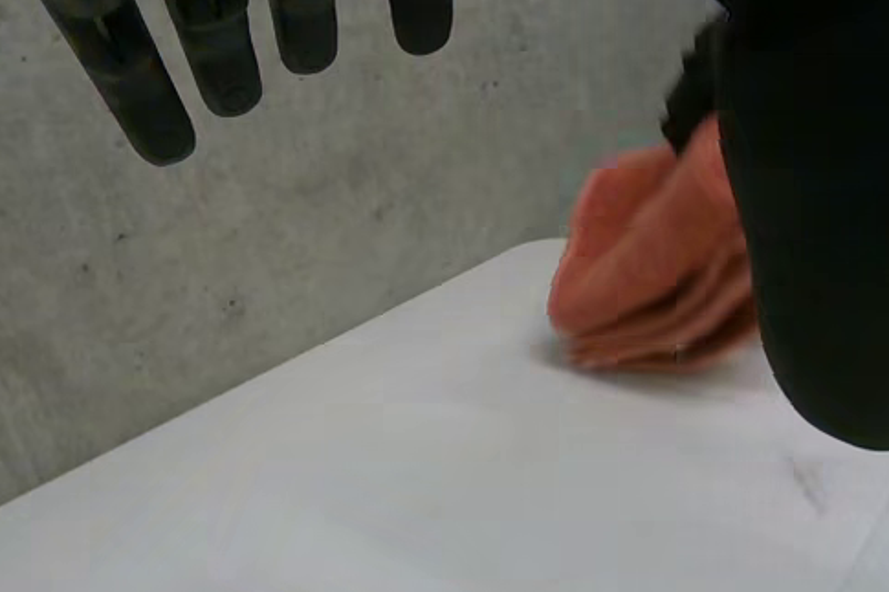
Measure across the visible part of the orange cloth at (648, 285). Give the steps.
Physical size ≈ 16.5 cm
Edge pixels: (618, 159), (669, 371)
Apparent size = sqrt((669 - 618)^2 + (371 - 159)^2) = 218 px
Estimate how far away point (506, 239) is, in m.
0.950
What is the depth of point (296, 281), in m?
0.734
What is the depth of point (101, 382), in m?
0.608
